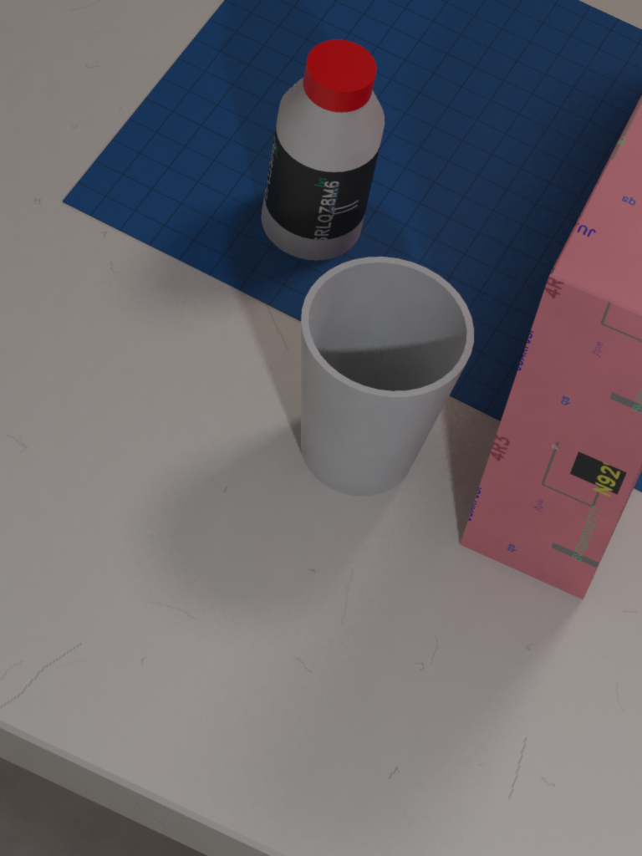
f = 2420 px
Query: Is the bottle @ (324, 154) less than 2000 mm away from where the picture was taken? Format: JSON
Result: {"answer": true}
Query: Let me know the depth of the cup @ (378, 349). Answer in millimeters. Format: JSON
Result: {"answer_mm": 1029}
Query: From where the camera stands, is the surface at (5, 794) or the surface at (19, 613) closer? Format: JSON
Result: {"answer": "surface at (19, 613)"}
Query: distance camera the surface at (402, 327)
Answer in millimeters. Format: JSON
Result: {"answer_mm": 1016}
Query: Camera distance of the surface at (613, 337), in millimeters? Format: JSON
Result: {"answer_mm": 882}
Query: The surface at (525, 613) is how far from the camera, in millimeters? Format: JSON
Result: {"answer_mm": 1009}
